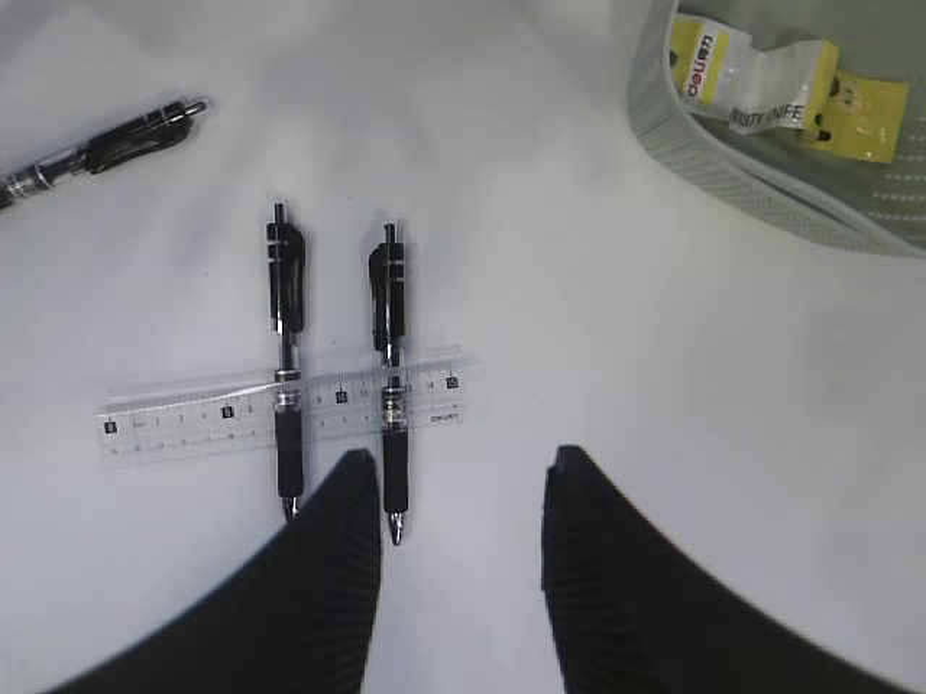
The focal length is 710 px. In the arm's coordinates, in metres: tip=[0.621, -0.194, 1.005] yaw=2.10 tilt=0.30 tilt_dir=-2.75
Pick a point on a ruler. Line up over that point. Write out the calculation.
Ruler: at (282, 408)
Where the gripper would land: (431, 314)
Offset right in the picture ≈ -0.068 m
Offset up in the picture ≈ -0.040 m
Picture right, in the arm's axes = (cos(yaw), sin(yaw)) = (cos(2.10), sin(2.10)) = (-0.505, 0.863)
Picture up, in the arm's axes = (-sin(yaw), cos(yaw)) = (-0.863, -0.505)
Move = offset right × picture right + offset up × picture up = -0.068 × (-0.505, 0.863) + (-0.040) × (-0.863, -0.505) = (0.069, -0.038) m
Target = tip + move = (0.621, -0.194) + (0.069, -0.038) = (0.690, -0.232) m
Length of the move = √(0.069² + (-0.038)²) = 0.079 m
Lined up to begin with (within 0.02 m)? 0.079 ≥ 0.02, so no
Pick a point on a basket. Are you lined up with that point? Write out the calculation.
Basket: at (722, 161)
Where the gripper would land: (431, 314)
Offset right in the picture ≈ 0.100 m
Offset up in the picture ≈ 0.063 m
Picture right, in the arm's axes = (cos(yaw), sin(yaw)) = (cos(2.10), sin(2.10)) = (-0.505, 0.863)
Picture up, in the arm's axes = (-sin(yaw), cos(yaw)) = (-0.863, -0.505)
Move = offset right × picture right + offset up × picture up = 0.100 × (-0.505, 0.863) + 0.063 × (-0.863, -0.505) = (-0.105, 0.054) m
Target = tip + move = (0.621, -0.194) + (-0.105, 0.054) = (0.516, -0.140) m
Length of the move = √((-0.105)² + 0.054²) = 0.118 m
Lined up (within 0.02 m)? 0.118 ≥ 0.02, so no
